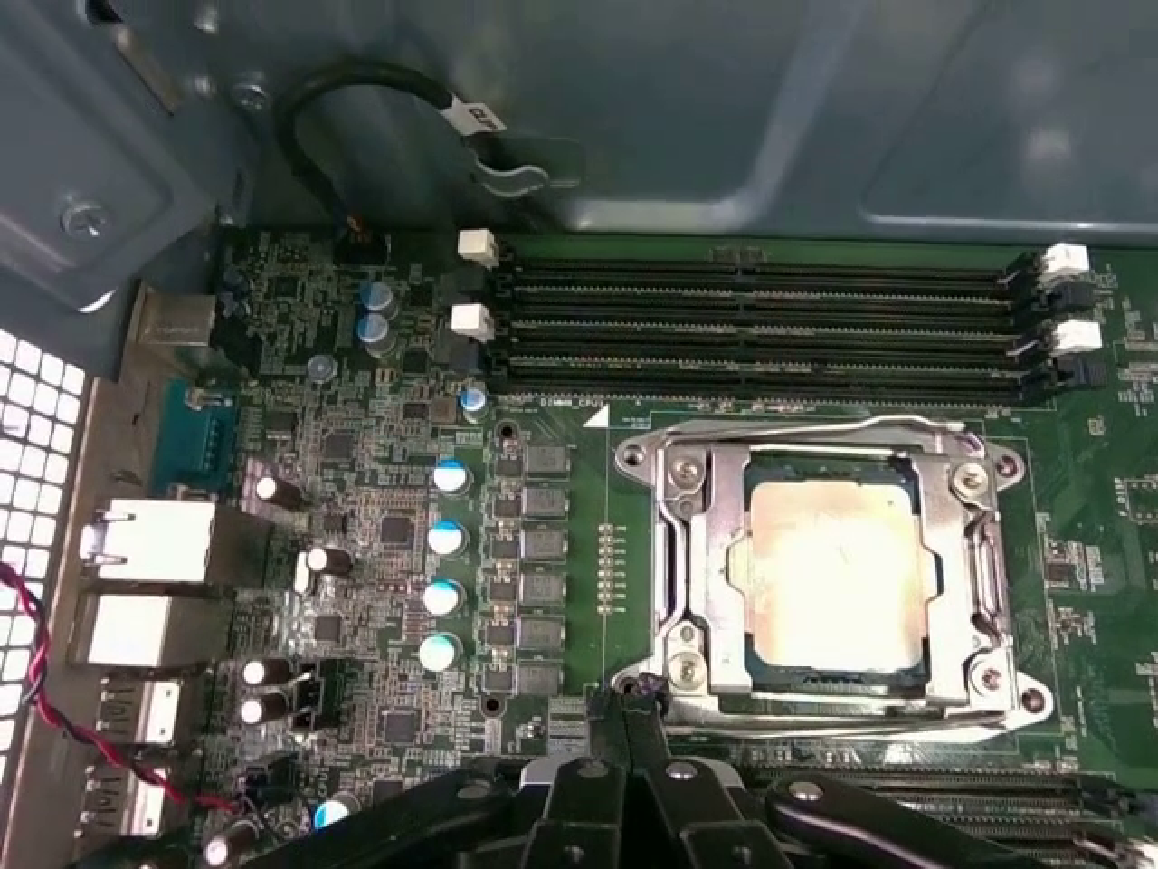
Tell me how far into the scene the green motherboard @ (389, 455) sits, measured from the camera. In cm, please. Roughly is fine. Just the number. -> 18
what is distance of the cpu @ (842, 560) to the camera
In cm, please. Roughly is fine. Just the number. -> 17
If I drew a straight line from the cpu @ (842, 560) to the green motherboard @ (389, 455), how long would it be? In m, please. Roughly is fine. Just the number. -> 0.11
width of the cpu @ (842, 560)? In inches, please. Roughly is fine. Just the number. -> 2
